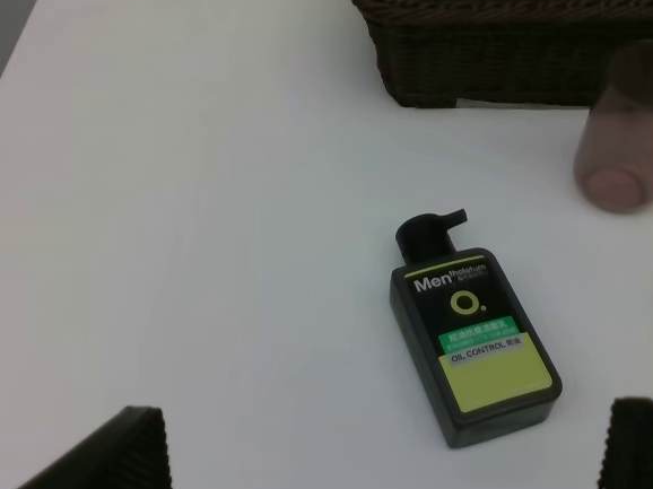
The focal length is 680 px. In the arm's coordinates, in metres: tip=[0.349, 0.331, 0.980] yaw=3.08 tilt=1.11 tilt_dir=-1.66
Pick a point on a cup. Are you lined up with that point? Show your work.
Cup: pixel (643, 127)
Where the gripper would land if lowered straight down: below the image
Offset right in the image: about 0.169 m
Offset up in the image: about 0.262 m
Image right, in the arm's axes = (cos(yaw), sin(yaw)) = (cos(3.08), sin(3.08)) = (-0.998, 0.062)
Image up, in the arm's axes = (-sin(yaw), cos(yaw)) = (-0.062, -0.998)
Move = offset right * image right + offset up * image up = 0.169 * (-0.998, 0.062) + 0.262 * (-0.062, -0.998) = (-0.185, -0.251) m
Goal = tip + move = (0.349, 0.331) + (-0.185, -0.251) = (0.164, 0.080) m
Distance to move = sqrt((-0.185)^2 + (-0.251)^2) = 0.312 m
Lined up (within 0.02 m)? 0.312 >= 0.02, so no
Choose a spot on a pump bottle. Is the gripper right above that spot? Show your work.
Pump bottle: pixel (473, 349)
Where the gripper would land if lowered straight down: below the image
Offset right in the image: about 0.067 m
Offset up in the image: about 0.146 m
Image right, in the arm's axes = (cos(yaw), sin(yaw)) = (cos(3.08), sin(3.08)) = (-0.998, 0.062)
Image up, in the arm's axes = (-sin(yaw), cos(yaw)) = (-0.062, -0.998)
Move = offset right * image right + offset up * image up = 0.067 * (-0.998, 0.062) + 0.146 * (-0.062, -0.998) = (-0.076, -0.142) m
Goal = tip + move = (0.349, 0.331) + (-0.076, -0.142) = (0.273, 0.189) m
Distance to move = sqrt((-0.076)^2 + (-0.142)^2) = 0.161 m
Lined up (within 0.02 m)? 0.161 >= 0.02, so no
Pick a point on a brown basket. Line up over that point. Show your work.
Brown basket: pixel (531, 38)
Where the gripper would land if lowered straight down: below the image
Offset right in the image: about 0.121 m
Offset up in the image: about 0.363 m
Image right, in the arm's axes = (cos(yaw), sin(yaw)) = (cos(3.08), sin(3.08)) = (-0.998, 0.062)
Image up, in the arm's axes = (-sin(yaw), cos(yaw)) = (-0.062, -0.998)
Move = offset right * image right + offset up * image up = 0.121 * (-0.998, 0.062) + 0.363 * (-0.062, -0.998) = (-0.143, -0.355) m
Goal = tip + move = (0.349, 0.331) + (-0.143, -0.355) = (0.206, -0.024) m
Distance to move = sqrt((-0.143)^2 + (-0.355)^2) = 0.383 m
Lined up before the move (within 0.02 m)? 0.383 >= 0.02, so no
